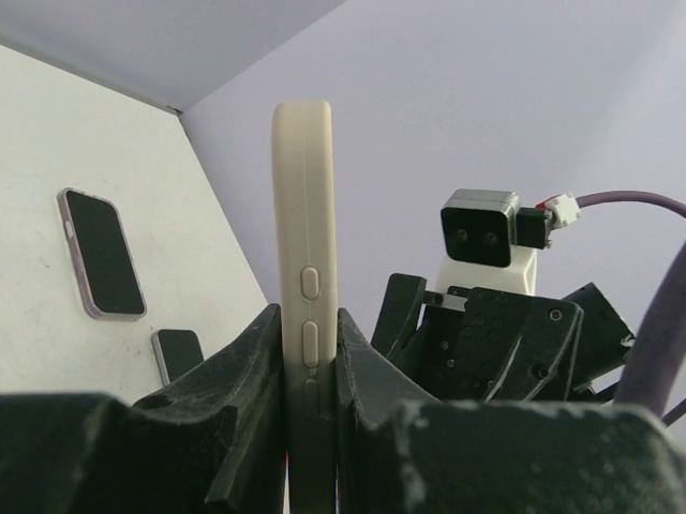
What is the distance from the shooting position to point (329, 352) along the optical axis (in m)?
0.099

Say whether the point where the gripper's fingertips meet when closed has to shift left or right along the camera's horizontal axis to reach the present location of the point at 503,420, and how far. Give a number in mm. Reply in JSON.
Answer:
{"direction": "right", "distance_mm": 22}

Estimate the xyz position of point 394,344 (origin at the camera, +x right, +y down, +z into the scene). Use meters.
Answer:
(0.029, 0.049, 0.259)

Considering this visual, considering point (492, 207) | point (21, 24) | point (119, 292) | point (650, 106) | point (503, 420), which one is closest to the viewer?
point (503, 420)

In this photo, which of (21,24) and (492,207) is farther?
(21,24)

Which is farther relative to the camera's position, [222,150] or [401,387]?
[222,150]

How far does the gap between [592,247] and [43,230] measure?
764 mm

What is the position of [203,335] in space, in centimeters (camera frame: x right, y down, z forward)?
(-18.2, 10.3, 59.5)

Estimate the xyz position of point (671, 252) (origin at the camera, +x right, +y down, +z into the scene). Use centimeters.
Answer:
(51.0, -0.7, 73.5)

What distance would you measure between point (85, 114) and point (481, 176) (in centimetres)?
60.0

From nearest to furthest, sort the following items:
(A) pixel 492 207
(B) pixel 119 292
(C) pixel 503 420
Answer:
(C) pixel 503 420 → (A) pixel 492 207 → (B) pixel 119 292

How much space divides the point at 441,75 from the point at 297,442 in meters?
0.788

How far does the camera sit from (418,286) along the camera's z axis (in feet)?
0.913

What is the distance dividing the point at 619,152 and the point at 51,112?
80.2 centimetres

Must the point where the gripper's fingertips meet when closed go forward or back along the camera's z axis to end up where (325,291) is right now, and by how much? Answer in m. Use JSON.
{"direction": "back", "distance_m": 0.052}

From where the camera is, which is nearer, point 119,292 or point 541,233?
point 541,233

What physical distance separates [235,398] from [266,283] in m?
0.801

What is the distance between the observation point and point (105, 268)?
480mm

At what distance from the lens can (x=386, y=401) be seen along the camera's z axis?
0.076 metres

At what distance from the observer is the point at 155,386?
478 millimetres

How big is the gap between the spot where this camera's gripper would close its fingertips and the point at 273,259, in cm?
72.2

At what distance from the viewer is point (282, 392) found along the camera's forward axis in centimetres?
10.3

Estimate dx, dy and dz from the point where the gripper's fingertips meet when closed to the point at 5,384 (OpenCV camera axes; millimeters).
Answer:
(-246, 79, 190)

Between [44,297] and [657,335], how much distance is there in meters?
0.459

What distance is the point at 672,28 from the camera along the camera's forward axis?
0.717 metres

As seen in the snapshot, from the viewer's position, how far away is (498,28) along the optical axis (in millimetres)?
767

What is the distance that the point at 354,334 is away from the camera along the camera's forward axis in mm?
114
